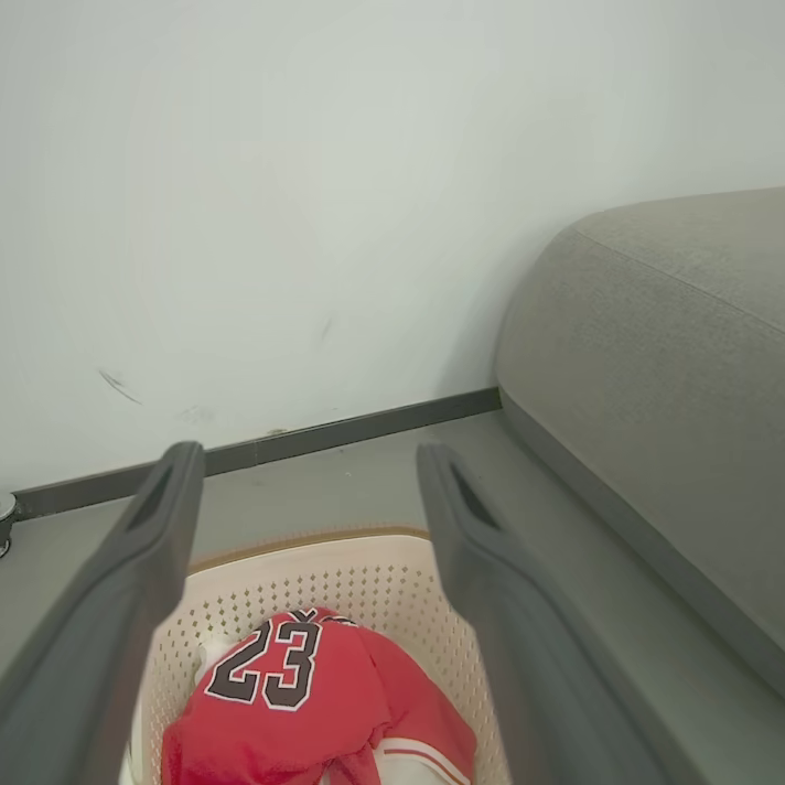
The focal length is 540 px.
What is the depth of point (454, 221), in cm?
64.3
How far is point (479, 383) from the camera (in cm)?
82.1
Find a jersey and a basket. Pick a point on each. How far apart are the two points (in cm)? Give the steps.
Jersey: at (314, 701), depth ≈ 40.4 cm
Basket: at (363, 574), depth ≈ 49.4 cm
Offset across the image ≈ 7.8 cm
Depth offset = 49.4 - 40.4 = 9.0 cm
Total distance = √(offset across the image² + depth offset²) = √(7.8² + 9.0²) = 11.9 cm
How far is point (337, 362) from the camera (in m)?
0.713
